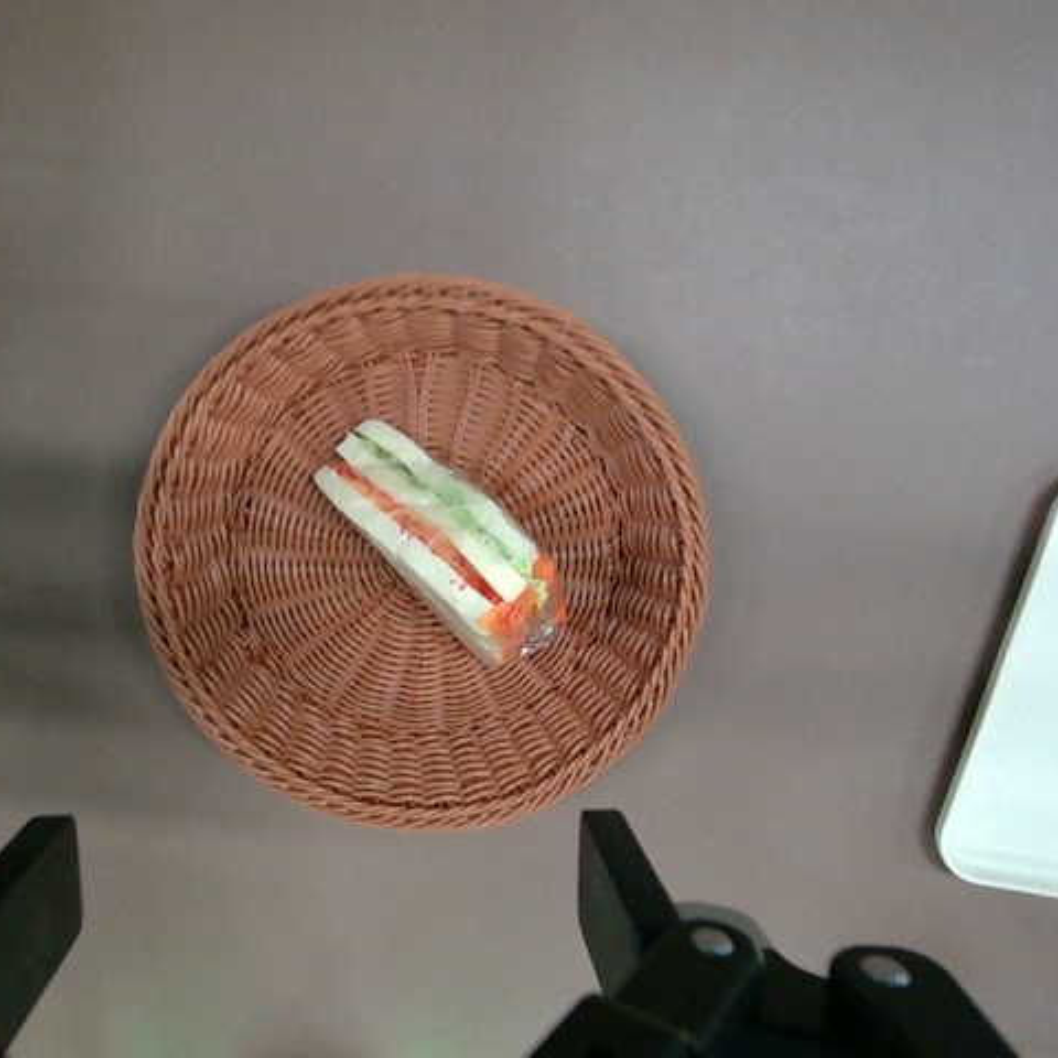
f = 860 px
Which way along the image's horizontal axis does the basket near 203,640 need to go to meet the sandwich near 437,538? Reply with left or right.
right
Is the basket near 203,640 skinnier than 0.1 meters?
nope
